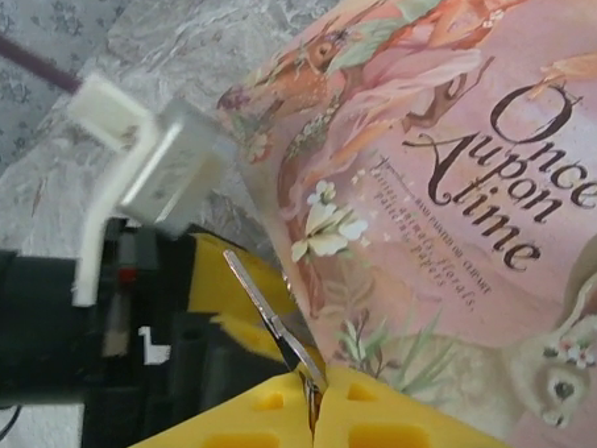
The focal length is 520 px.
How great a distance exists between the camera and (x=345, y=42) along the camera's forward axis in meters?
0.252

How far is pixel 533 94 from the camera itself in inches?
7.23

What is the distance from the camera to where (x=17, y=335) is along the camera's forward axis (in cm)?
17.3

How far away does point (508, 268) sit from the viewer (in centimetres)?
15.9

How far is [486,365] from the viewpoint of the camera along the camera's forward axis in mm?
150

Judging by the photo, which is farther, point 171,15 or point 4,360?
point 171,15

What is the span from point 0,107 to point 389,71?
1.976 ft

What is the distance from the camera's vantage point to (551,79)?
18.3cm

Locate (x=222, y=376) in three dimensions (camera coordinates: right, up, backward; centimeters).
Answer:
(-2.3, -4.6, -15.9)

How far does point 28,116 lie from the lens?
677mm

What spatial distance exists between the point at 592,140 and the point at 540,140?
0.62 inches

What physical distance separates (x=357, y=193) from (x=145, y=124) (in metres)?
0.085

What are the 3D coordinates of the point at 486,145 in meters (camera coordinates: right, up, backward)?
(0.068, 0.028, -0.184)

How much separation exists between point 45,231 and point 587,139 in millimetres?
470

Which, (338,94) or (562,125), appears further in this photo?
(338,94)

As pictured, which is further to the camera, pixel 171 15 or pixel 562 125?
pixel 171 15

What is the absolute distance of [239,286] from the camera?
9.65 inches

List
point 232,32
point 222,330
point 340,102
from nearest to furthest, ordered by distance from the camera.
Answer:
point 222,330
point 340,102
point 232,32

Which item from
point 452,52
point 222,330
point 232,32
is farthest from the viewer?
point 232,32

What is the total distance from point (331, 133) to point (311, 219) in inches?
1.70

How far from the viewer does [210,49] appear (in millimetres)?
497

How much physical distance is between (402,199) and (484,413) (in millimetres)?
79

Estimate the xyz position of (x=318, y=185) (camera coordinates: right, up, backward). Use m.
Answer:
(0.008, 0.017, -0.218)
